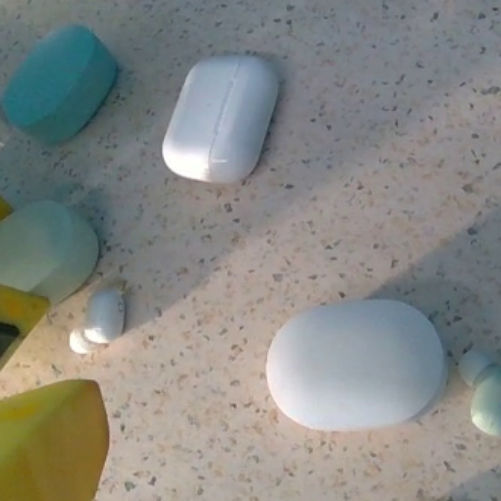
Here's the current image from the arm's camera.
**Question:** Which way does the light-blue earbud at (495, 397) travel if it's shoved outward, away from the photo's middle, left or right?
**Answer:** right

**Question:** Which direction, right or left, in the camera's frame, would you tell someone to slide the gripper so it sits level with the light-blue earbud at (495, 397) side to side?
**Answer:** right

